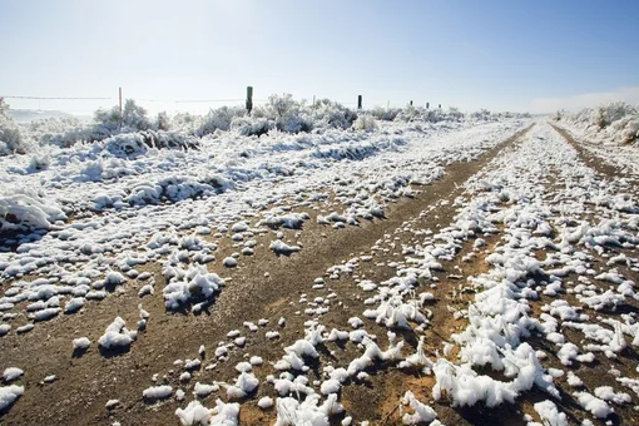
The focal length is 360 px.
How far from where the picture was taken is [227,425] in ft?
9.98

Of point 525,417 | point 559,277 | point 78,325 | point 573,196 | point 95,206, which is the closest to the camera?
point 525,417

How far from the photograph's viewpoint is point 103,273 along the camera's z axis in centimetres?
577

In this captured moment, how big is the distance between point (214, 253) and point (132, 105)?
1643cm

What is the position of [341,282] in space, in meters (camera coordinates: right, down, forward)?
(0.34, 1.10, 5.65)

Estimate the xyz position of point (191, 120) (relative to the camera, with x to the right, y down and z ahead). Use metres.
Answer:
(-9.68, -6.93, 26.88)

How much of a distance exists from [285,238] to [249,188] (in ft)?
14.0

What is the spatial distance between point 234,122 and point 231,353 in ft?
70.0

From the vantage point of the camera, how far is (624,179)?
43.0ft

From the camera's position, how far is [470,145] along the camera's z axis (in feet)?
75.9

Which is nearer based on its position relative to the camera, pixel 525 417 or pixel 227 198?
pixel 525 417

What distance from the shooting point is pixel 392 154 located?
62.0 feet

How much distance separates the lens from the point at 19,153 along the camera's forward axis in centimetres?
1495

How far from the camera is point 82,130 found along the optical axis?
58.4 ft

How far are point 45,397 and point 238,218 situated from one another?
213 inches

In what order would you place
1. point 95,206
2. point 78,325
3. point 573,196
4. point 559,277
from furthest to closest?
point 573,196, point 95,206, point 559,277, point 78,325

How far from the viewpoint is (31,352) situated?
402cm

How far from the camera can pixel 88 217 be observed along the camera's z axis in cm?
819

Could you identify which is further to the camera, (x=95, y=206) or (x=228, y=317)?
(x=95, y=206)

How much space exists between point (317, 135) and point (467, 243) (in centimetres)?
1446

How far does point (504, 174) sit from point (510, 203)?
4375 mm

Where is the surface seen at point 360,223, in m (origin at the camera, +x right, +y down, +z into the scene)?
(0.94, 0.25, 8.33)

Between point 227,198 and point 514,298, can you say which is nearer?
point 514,298
